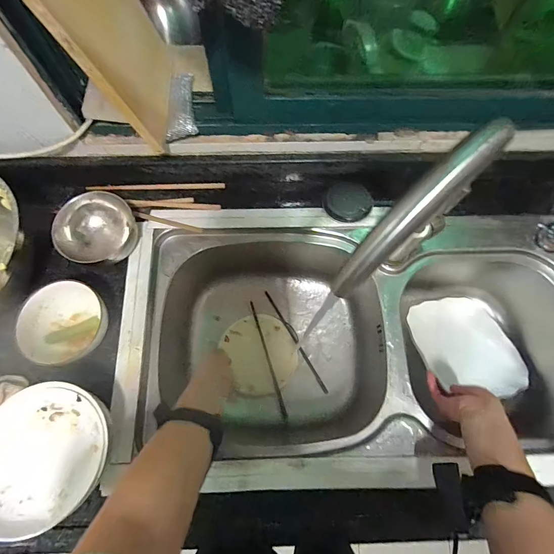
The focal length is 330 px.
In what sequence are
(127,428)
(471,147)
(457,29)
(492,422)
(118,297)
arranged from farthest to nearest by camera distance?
1. (457,29)
2. (118,297)
3. (127,428)
4. (492,422)
5. (471,147)

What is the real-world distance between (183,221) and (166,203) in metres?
0.051

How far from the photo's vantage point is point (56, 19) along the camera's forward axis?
320 mm

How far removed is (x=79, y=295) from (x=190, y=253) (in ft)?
0.583

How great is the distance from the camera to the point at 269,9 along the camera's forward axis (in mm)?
285

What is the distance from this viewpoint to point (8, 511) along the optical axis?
0.367 meters

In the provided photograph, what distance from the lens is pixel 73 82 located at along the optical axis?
481 millimetres

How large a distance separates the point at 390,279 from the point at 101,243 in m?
0.478

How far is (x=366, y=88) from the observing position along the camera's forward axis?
0.480m

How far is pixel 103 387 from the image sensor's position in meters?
0.475

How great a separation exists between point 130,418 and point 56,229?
0.293m

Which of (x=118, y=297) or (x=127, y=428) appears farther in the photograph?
(x=118, y=297)

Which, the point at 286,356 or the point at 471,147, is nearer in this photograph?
the point at 471,147

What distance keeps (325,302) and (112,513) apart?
19.98 inches

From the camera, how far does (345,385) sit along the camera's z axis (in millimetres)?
641

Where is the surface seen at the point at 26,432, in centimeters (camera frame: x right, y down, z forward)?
(-30.1, 18.7, 40.0)

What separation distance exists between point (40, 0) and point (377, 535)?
0.681 m

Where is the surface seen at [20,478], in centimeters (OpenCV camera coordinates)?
(-29.5, 23.2, 38.4)

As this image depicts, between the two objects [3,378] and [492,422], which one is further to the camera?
[3,378]

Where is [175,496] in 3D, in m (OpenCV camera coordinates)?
(-0.090, 0.193, 0.294)

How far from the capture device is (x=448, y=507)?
39.1cm

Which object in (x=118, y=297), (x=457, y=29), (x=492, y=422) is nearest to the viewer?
(x=492, y=422)

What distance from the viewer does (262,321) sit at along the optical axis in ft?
2.254
